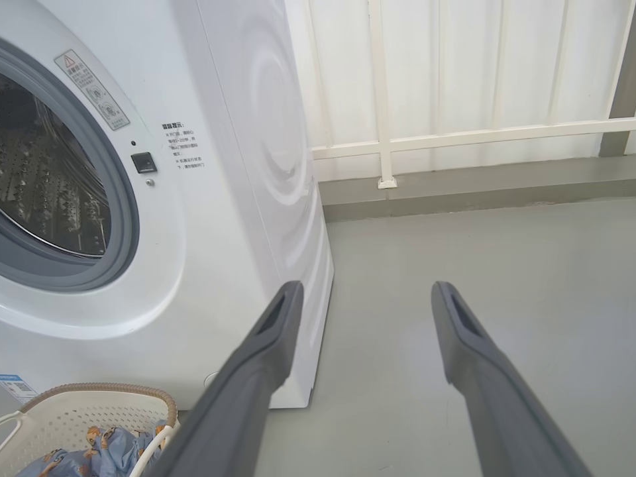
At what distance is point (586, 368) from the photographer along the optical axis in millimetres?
525

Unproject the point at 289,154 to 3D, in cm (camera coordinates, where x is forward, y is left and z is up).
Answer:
(56.7, 4.9, 14.3)

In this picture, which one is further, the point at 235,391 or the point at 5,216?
the point at 5,216

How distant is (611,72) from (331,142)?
3.143ft

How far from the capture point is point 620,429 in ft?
1.412

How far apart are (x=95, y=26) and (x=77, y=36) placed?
0.069 ft

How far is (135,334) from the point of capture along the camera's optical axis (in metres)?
0.505

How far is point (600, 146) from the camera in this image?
3.735 ft

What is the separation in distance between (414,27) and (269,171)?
859 millimetres

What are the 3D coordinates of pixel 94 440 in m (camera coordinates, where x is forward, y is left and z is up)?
(0.553, 0.358, -0.323)

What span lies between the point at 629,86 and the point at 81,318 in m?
1.571

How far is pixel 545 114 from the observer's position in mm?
1030

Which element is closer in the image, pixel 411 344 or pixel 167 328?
pixel 167 328

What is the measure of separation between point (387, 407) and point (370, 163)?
3.046 feet

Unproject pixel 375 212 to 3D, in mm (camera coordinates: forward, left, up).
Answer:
(1195, -209, 93)

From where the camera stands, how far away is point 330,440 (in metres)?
0.525

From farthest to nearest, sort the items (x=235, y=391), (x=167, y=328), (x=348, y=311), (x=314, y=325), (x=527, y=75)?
(x=527, y=75) → (x=348, y=311) → (x=314, y=325) → (x=167, y=328) → (x=235, y=391)

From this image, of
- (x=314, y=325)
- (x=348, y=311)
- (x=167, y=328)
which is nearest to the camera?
(x=167, y=328)

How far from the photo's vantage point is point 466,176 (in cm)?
121.2

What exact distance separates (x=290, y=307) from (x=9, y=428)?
2.233 feet

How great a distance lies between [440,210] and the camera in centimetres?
114.7

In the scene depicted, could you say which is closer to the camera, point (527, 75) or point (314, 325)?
point (314, 325)

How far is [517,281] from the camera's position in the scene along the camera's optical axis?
753mm
